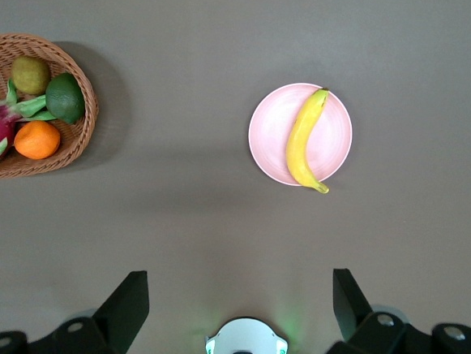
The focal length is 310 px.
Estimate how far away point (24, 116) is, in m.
0.581
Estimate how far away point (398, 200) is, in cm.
65.4
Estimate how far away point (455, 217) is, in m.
0.659
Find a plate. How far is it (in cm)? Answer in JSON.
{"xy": [272, 120], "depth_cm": 61.6}
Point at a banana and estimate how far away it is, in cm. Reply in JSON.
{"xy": [310, 112], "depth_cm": 58.1}
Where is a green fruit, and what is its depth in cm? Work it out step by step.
Pixel: (63, 96)
Opposite edges: (47, 108), (80, 91)
Size in pixels = √((80 − 47)² + (108 − 91)²) = 37 px
Physical size ≈ 6.4 cm
Depth = focal length × physical size ÷ size in pixels = 310 × 6.4 ÷ 37 = 53.6 cm
